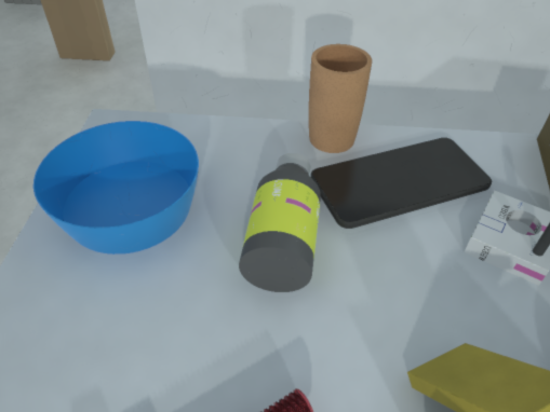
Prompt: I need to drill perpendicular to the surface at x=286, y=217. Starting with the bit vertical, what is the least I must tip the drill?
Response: Around 9°

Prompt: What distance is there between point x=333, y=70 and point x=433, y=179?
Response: Around 14.0 cm

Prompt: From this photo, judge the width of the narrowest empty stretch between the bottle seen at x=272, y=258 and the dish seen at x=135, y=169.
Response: Around 4.9 cm

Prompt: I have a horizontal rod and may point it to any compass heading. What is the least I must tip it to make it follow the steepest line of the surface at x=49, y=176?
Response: Around 76°

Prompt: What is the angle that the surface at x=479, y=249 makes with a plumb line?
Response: Around 0°

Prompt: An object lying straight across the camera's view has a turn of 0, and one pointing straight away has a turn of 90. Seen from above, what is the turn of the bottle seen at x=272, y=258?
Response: Around 82°

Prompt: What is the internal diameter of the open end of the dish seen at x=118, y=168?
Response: Around 12.8 cm

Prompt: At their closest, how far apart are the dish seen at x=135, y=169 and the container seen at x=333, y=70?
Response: Around 11.9 cm

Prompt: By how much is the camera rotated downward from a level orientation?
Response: Around 46°

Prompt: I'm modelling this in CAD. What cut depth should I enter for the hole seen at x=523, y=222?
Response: Around 1.3 cm

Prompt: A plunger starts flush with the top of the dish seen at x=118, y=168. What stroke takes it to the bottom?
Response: Around 3.9 cm

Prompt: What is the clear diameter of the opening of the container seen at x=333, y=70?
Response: Around 4.6 cm

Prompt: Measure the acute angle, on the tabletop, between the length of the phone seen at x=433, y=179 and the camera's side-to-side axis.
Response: Around 21°

